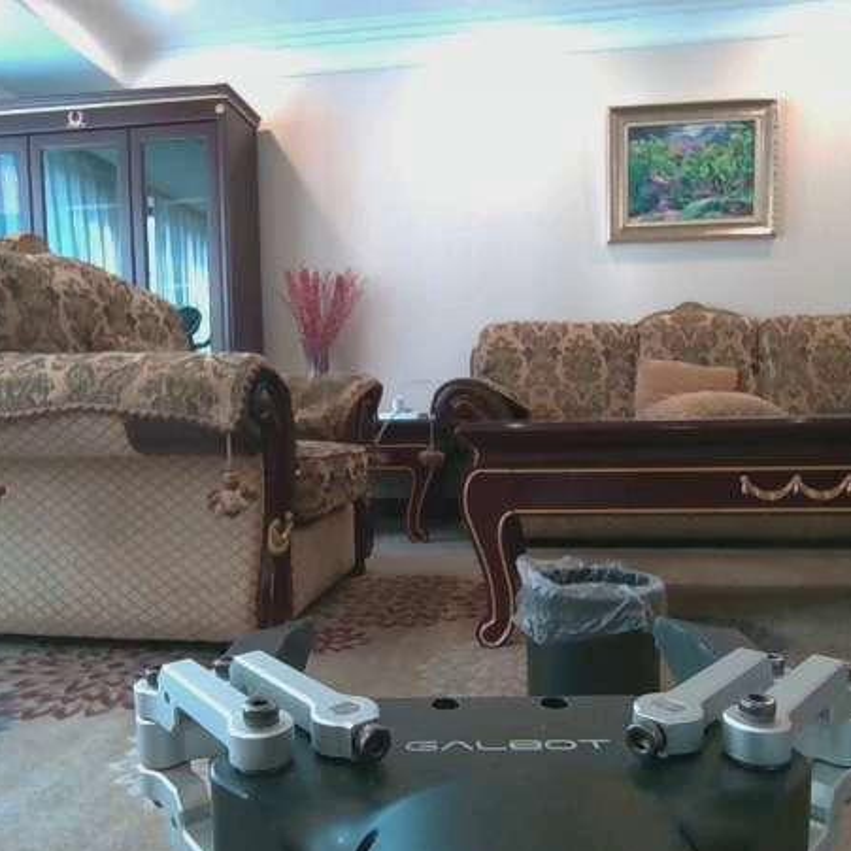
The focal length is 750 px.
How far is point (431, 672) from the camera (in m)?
1.567
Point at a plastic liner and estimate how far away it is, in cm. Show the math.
Position in the image: (568, 599)
Endpoints: (517, 600), (663, 600)
Apparent size = 663 - 517 = 146 px
Physical size ~ 22.7 cm
Distance from the camera = focal length * physical size / apparent size = 750 * 22.7 / 146 = 116.6 cm
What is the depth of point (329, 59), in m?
3.849
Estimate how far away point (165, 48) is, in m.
3.952
